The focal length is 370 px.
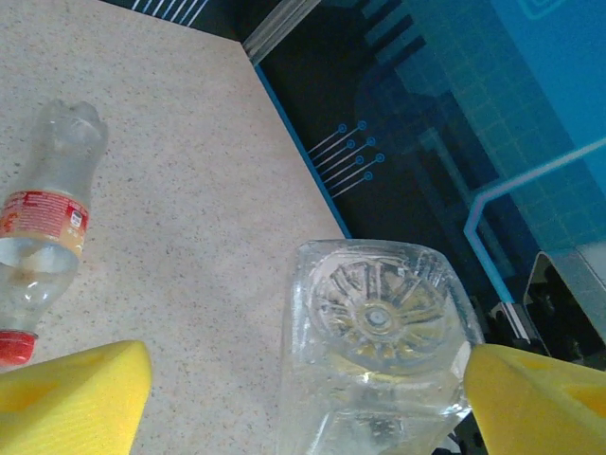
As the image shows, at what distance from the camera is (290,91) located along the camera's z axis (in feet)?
2.595

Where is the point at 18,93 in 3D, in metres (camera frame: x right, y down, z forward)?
(-0.294, -0.138, 0.377)

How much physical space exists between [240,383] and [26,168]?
0.305 m

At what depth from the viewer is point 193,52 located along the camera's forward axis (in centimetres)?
63.6

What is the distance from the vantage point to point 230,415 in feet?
1.299

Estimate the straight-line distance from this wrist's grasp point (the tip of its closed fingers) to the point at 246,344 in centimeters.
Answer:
38.3

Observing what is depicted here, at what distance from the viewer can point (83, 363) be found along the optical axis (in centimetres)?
7.6

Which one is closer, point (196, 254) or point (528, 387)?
point (528, 387)

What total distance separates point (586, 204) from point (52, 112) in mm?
718

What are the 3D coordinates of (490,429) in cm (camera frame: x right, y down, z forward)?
(4.2, 4.6, 8.2)

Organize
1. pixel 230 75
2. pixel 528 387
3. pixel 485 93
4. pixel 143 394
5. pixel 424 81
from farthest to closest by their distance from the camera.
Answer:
pixel 230 75 > pixel 424 81 > pixel 485 93 > pixel 143 394 > pixel 528 387

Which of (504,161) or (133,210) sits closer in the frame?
(133,210)

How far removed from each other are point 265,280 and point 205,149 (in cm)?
21.5

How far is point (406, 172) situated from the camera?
70.1 centimetres

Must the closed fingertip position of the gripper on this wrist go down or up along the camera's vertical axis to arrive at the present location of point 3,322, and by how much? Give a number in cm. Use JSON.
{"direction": "down", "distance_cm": 3.5}

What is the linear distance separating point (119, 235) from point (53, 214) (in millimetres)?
102

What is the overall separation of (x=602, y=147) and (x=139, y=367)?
2.239 ft

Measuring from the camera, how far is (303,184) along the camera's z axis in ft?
2.352

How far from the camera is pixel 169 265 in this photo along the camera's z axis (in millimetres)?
422

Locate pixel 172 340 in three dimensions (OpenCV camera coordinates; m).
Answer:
(-0.137, 0.119, 0.385)

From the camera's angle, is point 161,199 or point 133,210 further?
point 161,199

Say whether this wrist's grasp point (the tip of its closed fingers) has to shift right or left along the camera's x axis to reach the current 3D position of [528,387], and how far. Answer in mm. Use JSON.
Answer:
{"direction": "right", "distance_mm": 41}

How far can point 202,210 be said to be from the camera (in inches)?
19.46

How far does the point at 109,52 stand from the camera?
0.494m

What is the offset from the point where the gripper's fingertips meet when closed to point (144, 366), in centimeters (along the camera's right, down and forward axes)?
(-4.0, 0.0, -0.3)

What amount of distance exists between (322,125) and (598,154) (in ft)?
1.551

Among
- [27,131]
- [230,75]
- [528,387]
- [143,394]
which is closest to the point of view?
[528,387]
